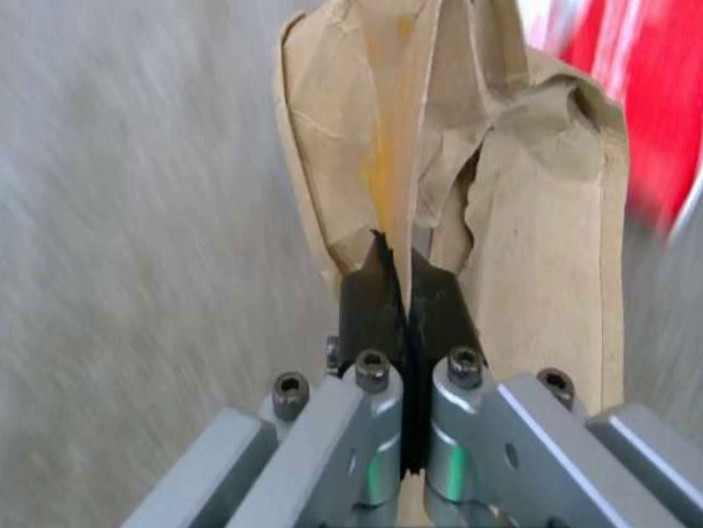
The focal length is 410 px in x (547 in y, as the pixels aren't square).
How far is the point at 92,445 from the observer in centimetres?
26.2

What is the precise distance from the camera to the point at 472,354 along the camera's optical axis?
0.095 metres

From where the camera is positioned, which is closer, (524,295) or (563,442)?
(563,442)

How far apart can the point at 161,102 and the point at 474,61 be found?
0.738ft

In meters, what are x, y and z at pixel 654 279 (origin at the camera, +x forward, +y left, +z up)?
(0.183, -0.138, -0.005)

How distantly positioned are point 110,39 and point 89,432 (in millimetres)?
211

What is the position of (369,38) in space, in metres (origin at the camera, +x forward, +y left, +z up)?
(0.136, -0.006, 0.056)

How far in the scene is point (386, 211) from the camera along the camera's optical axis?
13.8cm

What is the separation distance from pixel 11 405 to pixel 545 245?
13.72 inches

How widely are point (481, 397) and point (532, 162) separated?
105 mm

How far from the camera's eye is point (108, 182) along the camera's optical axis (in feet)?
0.938

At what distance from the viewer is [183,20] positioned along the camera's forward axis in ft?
0.937

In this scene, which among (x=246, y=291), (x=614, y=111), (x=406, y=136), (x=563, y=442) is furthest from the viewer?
(x=246, y=291)

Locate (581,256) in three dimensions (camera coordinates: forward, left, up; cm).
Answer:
(16.7, -9.5, 0.2)

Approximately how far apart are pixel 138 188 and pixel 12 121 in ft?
0.441

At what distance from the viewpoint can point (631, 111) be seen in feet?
0.583

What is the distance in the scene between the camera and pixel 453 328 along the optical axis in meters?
0.107

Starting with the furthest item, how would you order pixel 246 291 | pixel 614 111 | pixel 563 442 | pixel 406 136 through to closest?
pixel 246 291
pixel 614 111
pixel 406 136
pixel 563 442

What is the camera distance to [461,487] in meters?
0.095

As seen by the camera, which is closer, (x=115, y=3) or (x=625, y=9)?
(x=625, y=9)

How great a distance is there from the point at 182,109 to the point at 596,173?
0.805ft

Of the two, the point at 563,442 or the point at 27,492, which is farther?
the point at 27,492

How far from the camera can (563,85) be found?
155 mm
